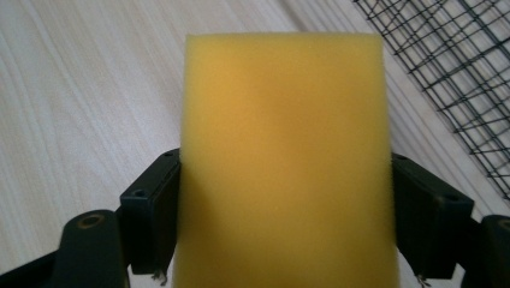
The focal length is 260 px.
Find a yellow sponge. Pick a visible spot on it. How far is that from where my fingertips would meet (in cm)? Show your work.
Where the fingertips would meet: pixel (275, 159), depth ≈ 11.2 cm
Yellow sponge: pixel (285, 207), depth ≈ 7.7 cm
Ahead = object depth - fingertip depth = 7.7 - 11.2 = -3.5 cm
Right of the fingertips ≈ 0.0 cm
Down from the fingertips ≈ 1.2 cm
Distance = sqrt(ahead^2 + right^2 + down^2) = sqrt((-3.5)^2 + 0.0^2 + 1.2^2) = 3.7 cm
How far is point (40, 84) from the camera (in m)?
0.154
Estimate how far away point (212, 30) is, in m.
0.155
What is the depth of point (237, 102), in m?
0.080
